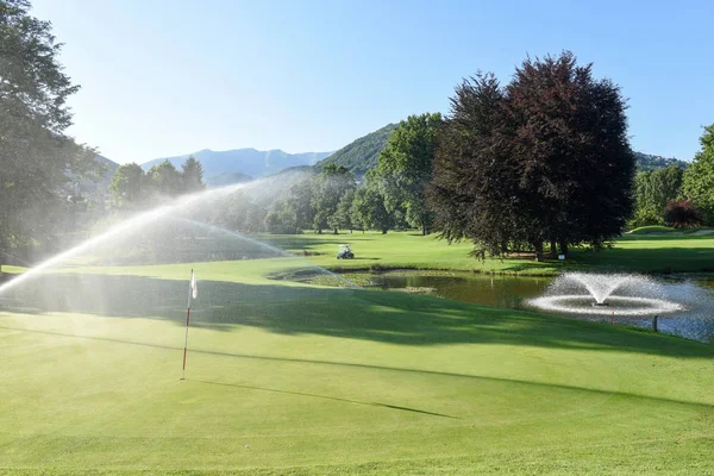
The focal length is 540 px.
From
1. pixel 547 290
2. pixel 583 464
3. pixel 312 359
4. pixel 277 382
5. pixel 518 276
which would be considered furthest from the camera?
pixel 518 276

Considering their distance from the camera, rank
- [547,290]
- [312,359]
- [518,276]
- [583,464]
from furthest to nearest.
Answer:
[518,276]
[547,290]
[312,359]
[583,464]

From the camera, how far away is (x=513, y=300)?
31000mm

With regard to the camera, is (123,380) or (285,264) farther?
(285,264)

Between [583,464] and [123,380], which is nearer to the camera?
[583,464]

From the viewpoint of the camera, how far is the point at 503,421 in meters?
8.44

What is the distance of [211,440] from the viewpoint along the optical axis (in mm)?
7574

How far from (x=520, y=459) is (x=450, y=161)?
41678mm

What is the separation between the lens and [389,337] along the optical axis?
15383mm

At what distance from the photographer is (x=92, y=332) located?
51.6 ft

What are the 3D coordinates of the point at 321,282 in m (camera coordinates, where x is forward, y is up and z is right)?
(40.41, -3.31, -2.61)

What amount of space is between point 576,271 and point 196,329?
34.3 meters

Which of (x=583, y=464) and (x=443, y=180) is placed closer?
(x=583, y=464)

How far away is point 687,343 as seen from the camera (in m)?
15.6

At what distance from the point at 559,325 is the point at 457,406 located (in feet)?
33.8

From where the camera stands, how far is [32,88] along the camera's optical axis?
31734 mm

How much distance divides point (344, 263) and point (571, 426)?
1720 inches

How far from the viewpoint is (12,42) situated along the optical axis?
30.5m

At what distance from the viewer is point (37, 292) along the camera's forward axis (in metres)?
26.9

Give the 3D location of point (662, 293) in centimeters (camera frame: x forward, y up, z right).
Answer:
(3198, -325, 1795)

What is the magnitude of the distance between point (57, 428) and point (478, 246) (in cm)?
4344

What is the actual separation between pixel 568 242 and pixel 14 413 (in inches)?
1668

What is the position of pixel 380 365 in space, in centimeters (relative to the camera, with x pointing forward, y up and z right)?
(1193, -281, 51)
